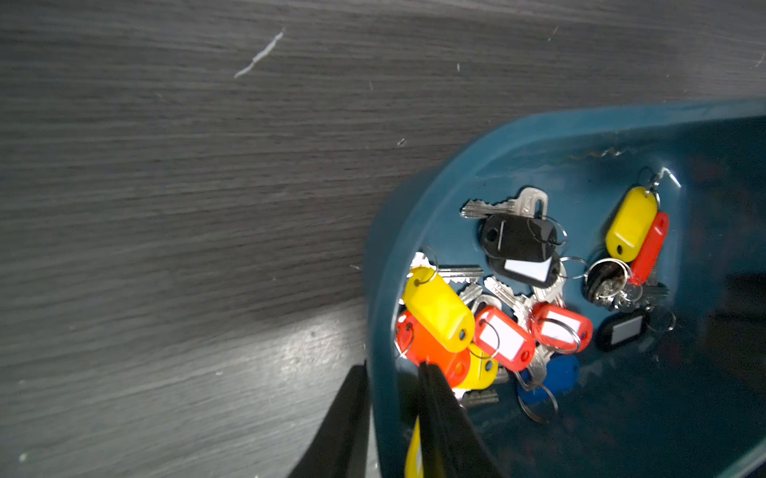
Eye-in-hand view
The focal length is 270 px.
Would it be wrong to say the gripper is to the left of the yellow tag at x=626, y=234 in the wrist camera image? No
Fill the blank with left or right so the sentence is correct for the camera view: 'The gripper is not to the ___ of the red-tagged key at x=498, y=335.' Right
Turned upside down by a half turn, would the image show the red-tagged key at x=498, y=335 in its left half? Yes
